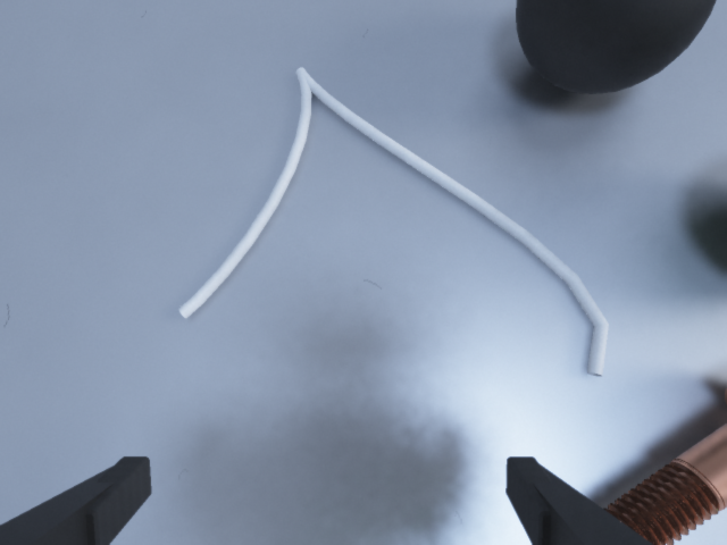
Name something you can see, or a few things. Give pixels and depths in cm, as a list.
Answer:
- bolt (678,493): 12.2 cm

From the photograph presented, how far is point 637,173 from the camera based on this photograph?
0.177m

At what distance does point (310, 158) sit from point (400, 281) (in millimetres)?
69

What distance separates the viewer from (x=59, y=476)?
6.33 inches

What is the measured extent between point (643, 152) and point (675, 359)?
0.084 meters

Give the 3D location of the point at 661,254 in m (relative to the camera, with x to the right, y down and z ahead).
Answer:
(0.112, -0.007, 0.166)

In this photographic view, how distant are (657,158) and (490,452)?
5.29 inches

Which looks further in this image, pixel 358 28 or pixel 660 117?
pixel 358 28

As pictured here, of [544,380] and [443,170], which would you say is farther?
[443,170]

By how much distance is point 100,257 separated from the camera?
0.189 metres

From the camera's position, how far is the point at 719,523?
0.448 ft

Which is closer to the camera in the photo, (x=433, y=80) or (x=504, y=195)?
(x=504, y=195)

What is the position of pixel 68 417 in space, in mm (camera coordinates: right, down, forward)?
(-112, 55, 168)

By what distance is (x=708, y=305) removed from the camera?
158 millimetres

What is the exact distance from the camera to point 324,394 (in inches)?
6.34

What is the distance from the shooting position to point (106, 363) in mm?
173

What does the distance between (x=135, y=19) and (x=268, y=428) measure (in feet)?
0.727

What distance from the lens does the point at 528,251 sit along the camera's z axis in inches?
6.74
